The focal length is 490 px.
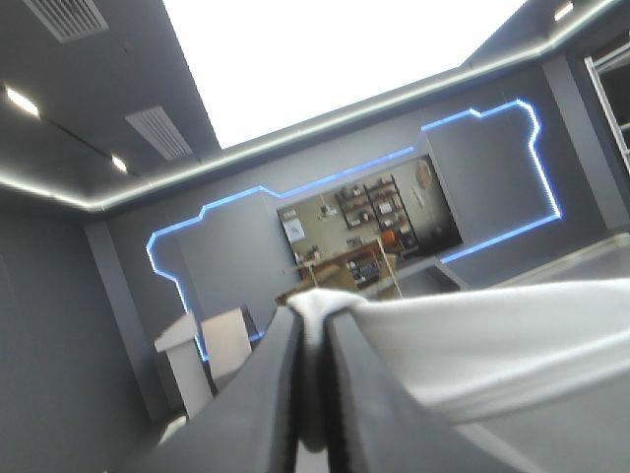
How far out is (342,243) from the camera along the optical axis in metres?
5.828

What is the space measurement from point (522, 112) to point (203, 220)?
4.335m

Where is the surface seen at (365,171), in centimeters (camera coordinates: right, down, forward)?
(68.9, -50.7, 611.4)

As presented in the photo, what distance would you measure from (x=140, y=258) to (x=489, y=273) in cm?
418.9

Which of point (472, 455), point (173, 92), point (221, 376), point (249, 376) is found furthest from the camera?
point (221, 376)

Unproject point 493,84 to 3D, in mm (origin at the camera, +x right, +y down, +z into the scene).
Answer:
(2436, -1708, 6539)

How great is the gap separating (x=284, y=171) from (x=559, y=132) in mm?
3583

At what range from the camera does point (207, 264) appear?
5798mm

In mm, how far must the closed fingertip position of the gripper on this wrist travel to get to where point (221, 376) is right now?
5278

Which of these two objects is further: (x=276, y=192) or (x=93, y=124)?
(x=276, y=192)

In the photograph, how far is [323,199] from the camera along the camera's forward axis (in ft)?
19.607

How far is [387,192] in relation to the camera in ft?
19.739

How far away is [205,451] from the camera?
62mm

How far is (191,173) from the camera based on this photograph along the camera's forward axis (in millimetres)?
5839

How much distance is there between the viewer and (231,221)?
5958 mm

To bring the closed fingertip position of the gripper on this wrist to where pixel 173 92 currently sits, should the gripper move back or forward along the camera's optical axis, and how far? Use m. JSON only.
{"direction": "forward", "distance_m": 3.475}

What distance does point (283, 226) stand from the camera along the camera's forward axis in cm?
585.2

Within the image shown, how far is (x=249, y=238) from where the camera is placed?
19.331 feet

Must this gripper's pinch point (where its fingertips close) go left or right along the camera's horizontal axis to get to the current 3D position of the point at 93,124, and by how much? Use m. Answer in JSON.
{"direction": "left", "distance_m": 1.645}

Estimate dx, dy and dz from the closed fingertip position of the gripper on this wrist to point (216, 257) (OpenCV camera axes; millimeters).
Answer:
(-1135, 513, 5700)

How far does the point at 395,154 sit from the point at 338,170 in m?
0.766

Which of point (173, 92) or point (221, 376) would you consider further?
point (221, 376)

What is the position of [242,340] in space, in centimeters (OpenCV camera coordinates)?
(-72.1, 135.6, 515.1)

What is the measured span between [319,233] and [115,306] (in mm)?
2615

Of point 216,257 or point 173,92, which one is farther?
point 216,257

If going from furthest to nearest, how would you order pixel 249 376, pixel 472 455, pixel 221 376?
pixel 221 376 > pixel 249 376 > pixel 472 455

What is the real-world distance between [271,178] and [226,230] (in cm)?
84.9
